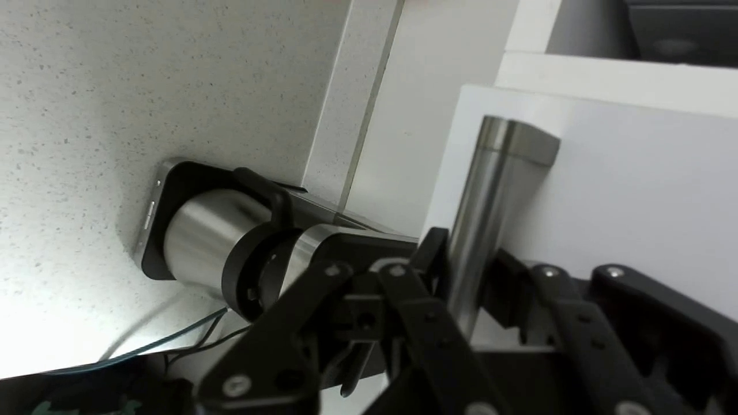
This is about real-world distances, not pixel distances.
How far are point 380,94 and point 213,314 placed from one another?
0.47 meters

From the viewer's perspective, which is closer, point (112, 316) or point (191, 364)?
point (112, 316)

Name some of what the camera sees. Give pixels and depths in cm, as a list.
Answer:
- horizontal metal bar handle [481,184]: 13.5 cm

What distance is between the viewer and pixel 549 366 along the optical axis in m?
0.09

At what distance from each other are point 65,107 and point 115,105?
2.05 inches

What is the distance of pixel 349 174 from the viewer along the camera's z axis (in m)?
0.74

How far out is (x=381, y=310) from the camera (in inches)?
4.48

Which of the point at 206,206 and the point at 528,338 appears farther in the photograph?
the point at 206,206

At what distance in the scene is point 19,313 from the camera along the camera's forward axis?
20.23 inches

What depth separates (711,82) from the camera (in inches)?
5.89

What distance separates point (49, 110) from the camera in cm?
47.7

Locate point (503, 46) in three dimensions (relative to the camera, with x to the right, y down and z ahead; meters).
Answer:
(0.185, -0.230, 0.600)

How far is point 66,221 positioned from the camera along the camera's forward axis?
1.709 ft

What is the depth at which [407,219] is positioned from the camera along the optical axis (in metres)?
0.67

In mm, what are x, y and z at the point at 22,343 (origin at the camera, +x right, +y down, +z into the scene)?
(-436, 168, 525)

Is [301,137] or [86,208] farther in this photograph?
[301,137]

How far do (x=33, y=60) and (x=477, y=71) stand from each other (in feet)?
1.80

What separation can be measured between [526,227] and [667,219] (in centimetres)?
4.4
